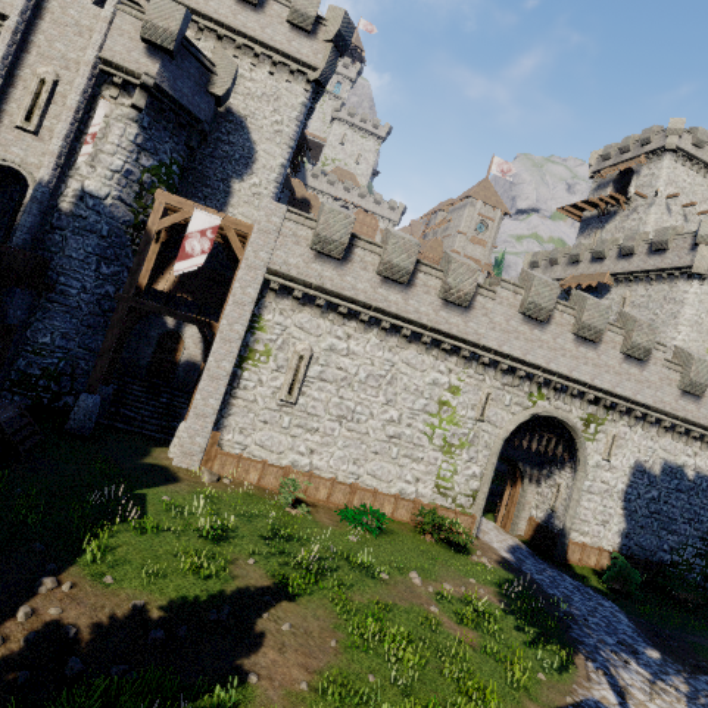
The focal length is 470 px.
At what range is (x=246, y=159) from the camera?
23761 mm

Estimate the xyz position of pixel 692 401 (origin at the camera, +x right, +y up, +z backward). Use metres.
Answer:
(17.21, -2.27, -25.18)

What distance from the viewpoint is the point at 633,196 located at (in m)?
50.1

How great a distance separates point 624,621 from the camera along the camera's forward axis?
61.4ft

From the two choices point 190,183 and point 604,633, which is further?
point 190,183

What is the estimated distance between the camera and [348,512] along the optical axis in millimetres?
19236

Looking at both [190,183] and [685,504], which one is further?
[685,504]

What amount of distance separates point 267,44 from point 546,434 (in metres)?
24.5

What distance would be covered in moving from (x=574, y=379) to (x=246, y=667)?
18974 mm

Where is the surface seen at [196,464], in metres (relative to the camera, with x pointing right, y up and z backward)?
(-6.01, -4.12, -18.07)

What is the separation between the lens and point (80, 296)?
61.9 ft

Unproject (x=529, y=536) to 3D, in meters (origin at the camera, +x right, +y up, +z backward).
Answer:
(9.05, -9.36, -25.94)

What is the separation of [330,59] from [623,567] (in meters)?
28.8

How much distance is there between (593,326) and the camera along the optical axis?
880 inches

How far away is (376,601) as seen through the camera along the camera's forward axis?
44.3ft

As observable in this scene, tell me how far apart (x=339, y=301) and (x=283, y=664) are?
1266cm

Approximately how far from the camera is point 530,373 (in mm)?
22352

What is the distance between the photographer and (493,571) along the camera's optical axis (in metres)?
18.8

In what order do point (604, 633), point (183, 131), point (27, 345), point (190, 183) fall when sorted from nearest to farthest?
point (604, 633) → point (27, 345) → point (183, 131) → point (190, 183)

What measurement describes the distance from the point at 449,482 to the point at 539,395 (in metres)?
5.96

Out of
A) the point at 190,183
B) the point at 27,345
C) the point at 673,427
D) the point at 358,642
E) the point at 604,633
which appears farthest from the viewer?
the point at 673,427

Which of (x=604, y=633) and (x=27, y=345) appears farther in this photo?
(x=27, y=345)

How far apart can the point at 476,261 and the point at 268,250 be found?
53.3 meters
